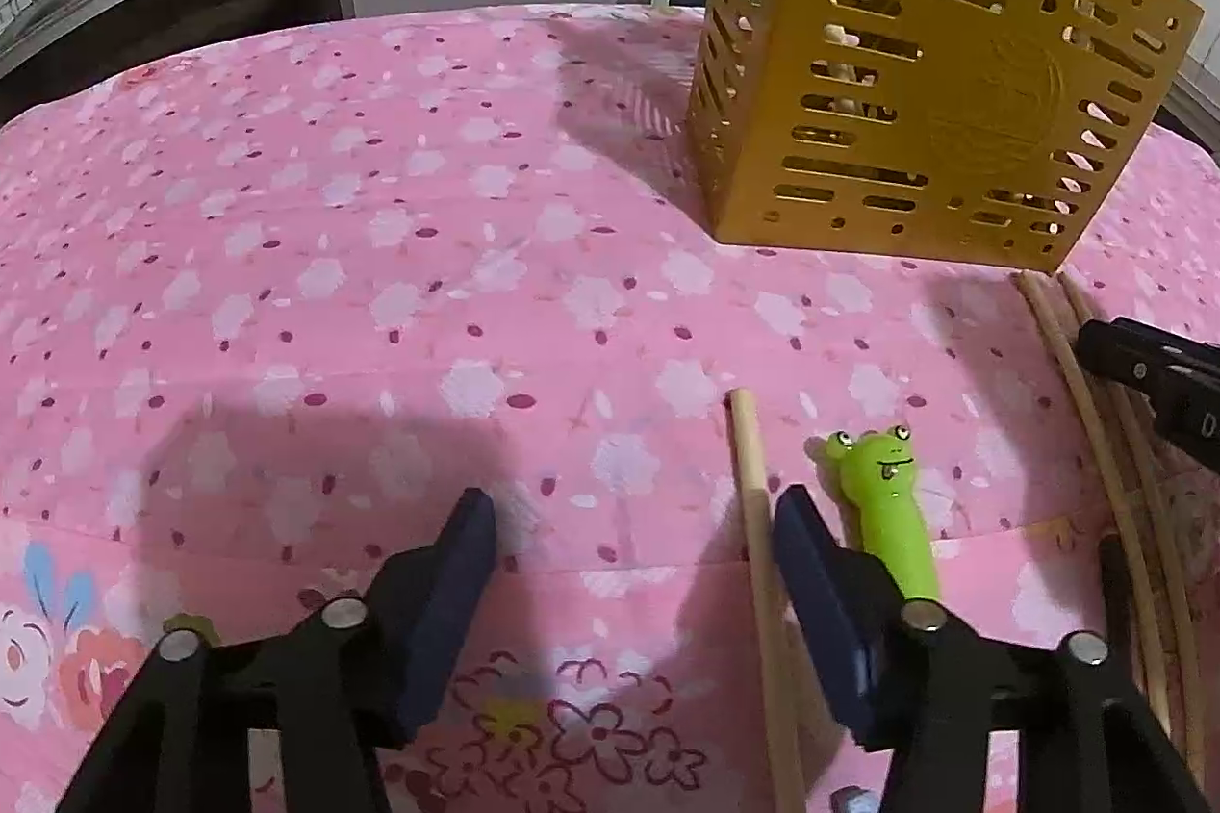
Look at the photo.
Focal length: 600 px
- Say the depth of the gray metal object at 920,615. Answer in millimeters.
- about 73 millimeters
